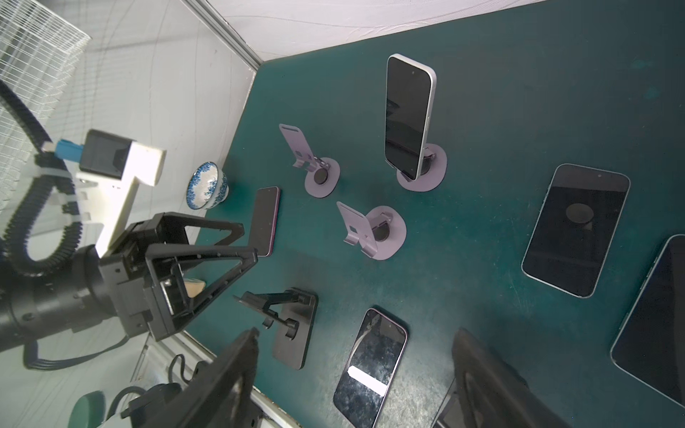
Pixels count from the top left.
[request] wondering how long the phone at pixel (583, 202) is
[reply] 150 millimetres
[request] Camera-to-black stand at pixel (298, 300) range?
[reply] 419 millimetres
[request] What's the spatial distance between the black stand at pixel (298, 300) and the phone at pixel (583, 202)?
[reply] 430 millimetres
